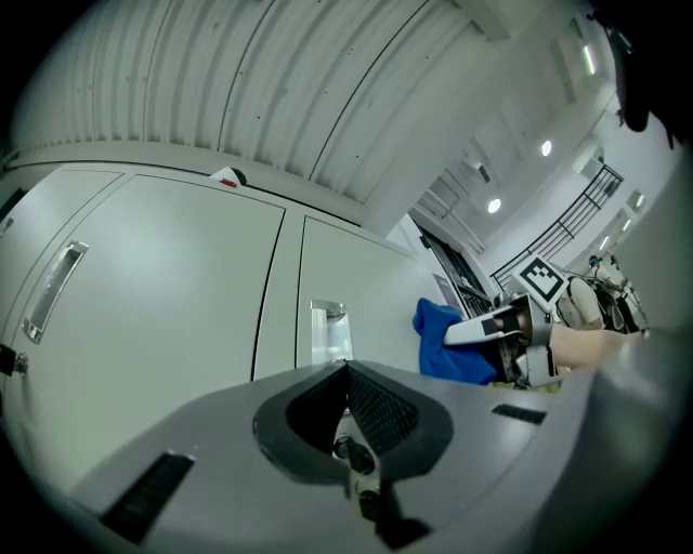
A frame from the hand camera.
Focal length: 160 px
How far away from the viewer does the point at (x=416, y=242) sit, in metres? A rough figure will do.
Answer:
1.88 metres
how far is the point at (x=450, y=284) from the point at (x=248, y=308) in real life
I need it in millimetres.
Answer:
2041 millimetres
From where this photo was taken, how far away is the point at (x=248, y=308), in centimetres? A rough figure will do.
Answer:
12 centimetres
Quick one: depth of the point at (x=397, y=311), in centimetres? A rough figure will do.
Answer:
22 centimetres
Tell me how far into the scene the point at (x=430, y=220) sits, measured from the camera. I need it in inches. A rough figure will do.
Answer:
153 inches
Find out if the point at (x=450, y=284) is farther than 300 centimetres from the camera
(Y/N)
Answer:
N
